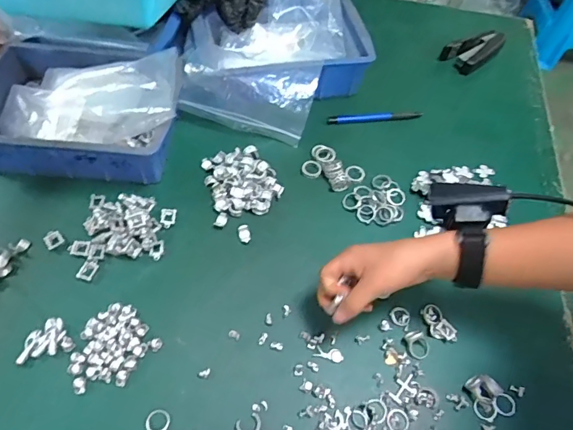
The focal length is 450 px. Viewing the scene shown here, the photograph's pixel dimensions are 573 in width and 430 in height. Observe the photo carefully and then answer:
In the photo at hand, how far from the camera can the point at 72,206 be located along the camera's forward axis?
54.3 cm

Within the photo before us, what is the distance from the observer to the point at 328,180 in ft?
1.942

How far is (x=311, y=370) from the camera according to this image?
45.7cm

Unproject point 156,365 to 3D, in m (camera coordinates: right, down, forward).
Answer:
(-0.130, 0.150, 0.449)

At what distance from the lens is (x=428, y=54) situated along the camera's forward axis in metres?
0.739

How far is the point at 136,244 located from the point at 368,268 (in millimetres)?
265

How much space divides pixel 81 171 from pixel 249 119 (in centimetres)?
22.5

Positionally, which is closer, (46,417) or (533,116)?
(46,417)

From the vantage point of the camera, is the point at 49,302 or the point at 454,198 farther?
the point at 49,302

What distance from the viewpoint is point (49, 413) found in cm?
42.1

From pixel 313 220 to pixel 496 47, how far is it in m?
0.471

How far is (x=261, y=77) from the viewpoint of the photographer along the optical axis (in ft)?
1.974

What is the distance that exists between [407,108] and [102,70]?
1.401 ft

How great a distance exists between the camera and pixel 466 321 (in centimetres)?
50.2

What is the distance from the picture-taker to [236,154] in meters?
0.580

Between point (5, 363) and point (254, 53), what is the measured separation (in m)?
0.525

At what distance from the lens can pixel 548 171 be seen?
0.648 metres

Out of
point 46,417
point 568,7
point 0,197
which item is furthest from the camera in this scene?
point 568,7

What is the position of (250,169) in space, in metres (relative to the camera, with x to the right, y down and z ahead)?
(-0.046, -0.058, 0.570)

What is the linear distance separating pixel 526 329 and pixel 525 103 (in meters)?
0.382

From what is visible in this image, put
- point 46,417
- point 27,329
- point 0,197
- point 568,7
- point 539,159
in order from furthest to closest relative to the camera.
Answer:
point 568,7
point 539,159
point 0,197
point 27,329
point 46,417

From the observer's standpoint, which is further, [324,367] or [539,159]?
[539,159]

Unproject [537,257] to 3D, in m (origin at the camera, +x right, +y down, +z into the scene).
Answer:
(0.222, 0.038, 0.398)
